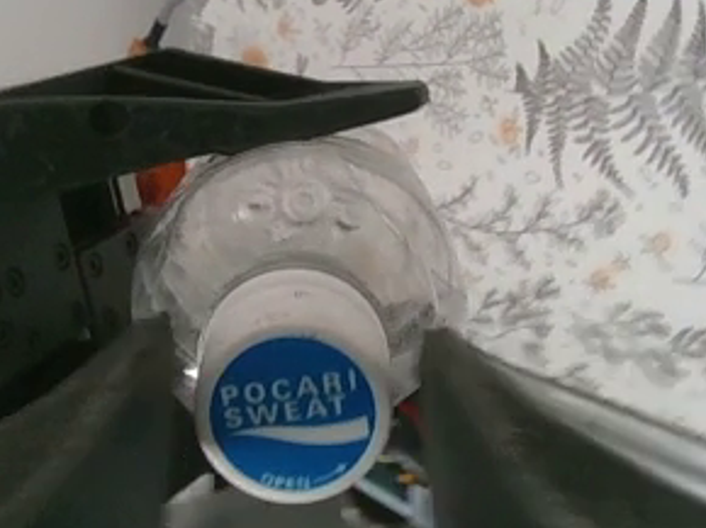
Q: Find the depth of the point at column 93, row 13.
Options: 0.801 m | 1.667 m | 0.385 m
A: 0.801 m
Q: Find the depth of the blue-topped round plastic screw cap at column 290, row 409.
Options: 0.046 m | 0.145 m | 0.257 m | 0.082 m
A: 0.145 m
Q: Find the depth of the point at column 407, row 517.
Options: 0.656 m | 0.388 m
A: 0.656 m
Q: Find the depth of the point at column 312, row 178.
Options: 0.195 m | 0.057 m | 0.129 m | 0.085 m
A: 0.195 m
Q: Find the depth of the point at column 351, row 422.
Options: 0.146 m | 0.031 m | 0.067 m | 0.014 m
A: 0.146 m
Q: Find the depth of the point at column 376, row 344.
Options: 0.148 m | 0.087 m | 0.422 m | 0.249 m
A: 0.148 m
Q: In this picture, how far from the camera is the point at column 144, row 35?
Options: 0.836 m | 0.423 m | 1.653 m
A: 0.836 m
Q: Find the depth of the point at column 563, row 439.
Options: 0.098 m | 0.045 m
A: 0.098 m
